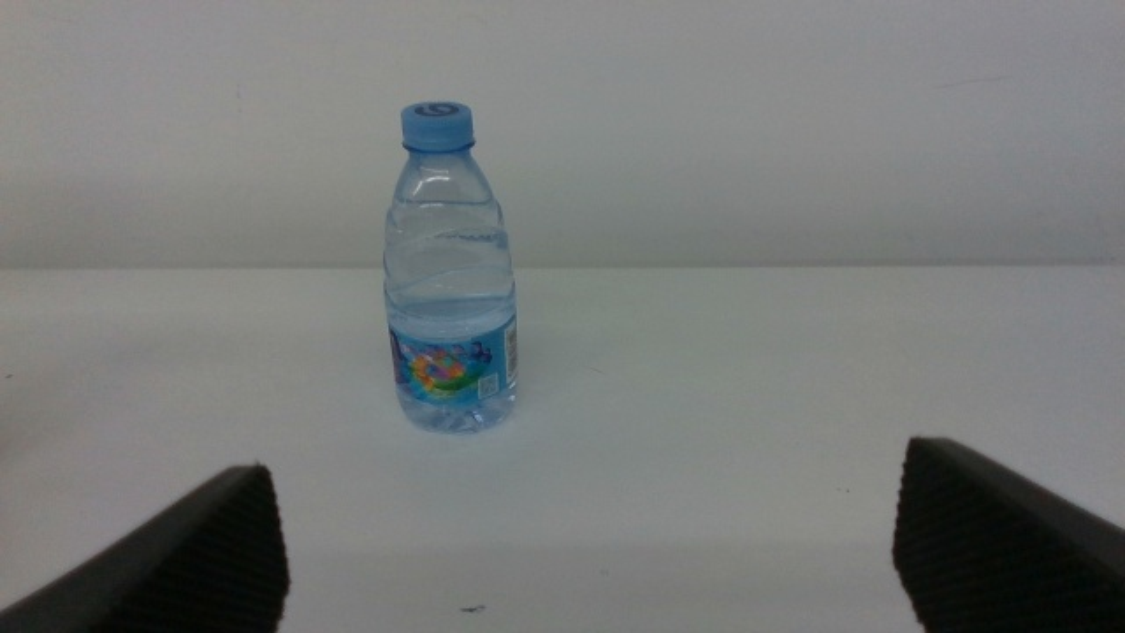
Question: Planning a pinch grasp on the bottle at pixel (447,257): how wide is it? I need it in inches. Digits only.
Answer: 2.4

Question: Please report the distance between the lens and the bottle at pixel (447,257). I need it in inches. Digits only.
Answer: 14.2

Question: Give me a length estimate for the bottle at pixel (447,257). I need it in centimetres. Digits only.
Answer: 16.2

